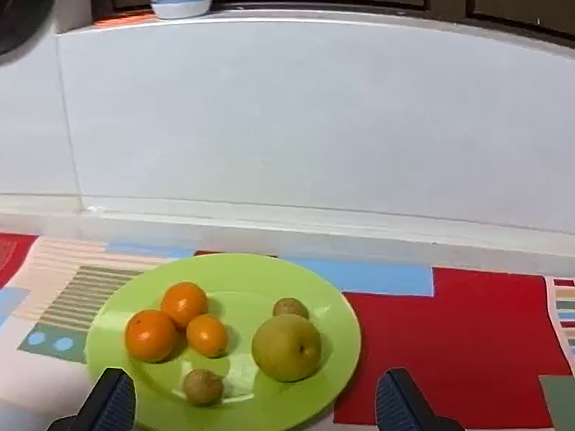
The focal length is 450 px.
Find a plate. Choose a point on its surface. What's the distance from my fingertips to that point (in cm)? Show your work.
Where the fingertips would meet: pixel (258, 376), depth ~ 12.9 cm
Plate: pixel (320, 393), depth ~ 29.5 cm
Forward = object depth - fingertip depth = 29.5 - 12.9 = 16.6 cm
Right of the fingertips ~ 4.4 cm
Down from the fingertips ~ 6.0 cm
Straight-line distance = sqrt(forward**2 + right**2 + down**2) = sqrt(16.6**2 + 4.4**2 + 6.0**2) = 18.2 cm
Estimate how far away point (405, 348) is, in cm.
35.1
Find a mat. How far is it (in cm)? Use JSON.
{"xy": [451, 335], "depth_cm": 35.7}
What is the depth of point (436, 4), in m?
0.370
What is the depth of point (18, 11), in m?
0.350
